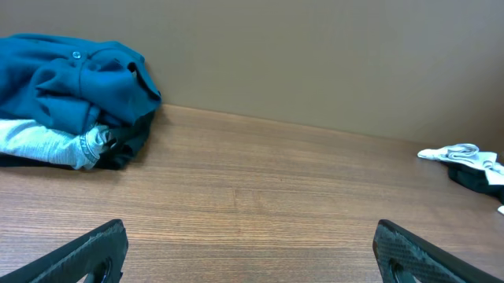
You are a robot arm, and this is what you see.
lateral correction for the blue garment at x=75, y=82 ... Left.
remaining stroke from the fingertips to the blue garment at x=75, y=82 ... 26 centimeters.
